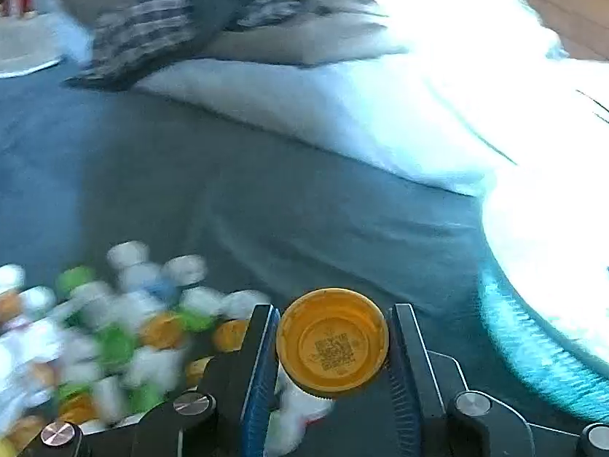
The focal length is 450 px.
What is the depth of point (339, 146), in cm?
66.0
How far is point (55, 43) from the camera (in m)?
0.772
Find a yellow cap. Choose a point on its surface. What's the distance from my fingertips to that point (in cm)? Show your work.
Where the fingertips would meet: pixel (326, 323), depth ≈ 13.1 cm
Yellow cap: pixel (332, 341), depth ≈ 11.5 cm
Ahead = object depth - fingertip depth = 11.5 - 13.1 = -1.6 cm
Right of the fingertips ≈ 0.2 cm
Down from the fingertips ≈ 0.1 cm
Total distance = √(ahead² + right² + down²) = √((-1.6)² + 0.2² + 0.1²) = 1.6 cm
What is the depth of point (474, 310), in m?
0.437
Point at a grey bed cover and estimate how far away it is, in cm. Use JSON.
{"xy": [36, 179], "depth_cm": 45.9}
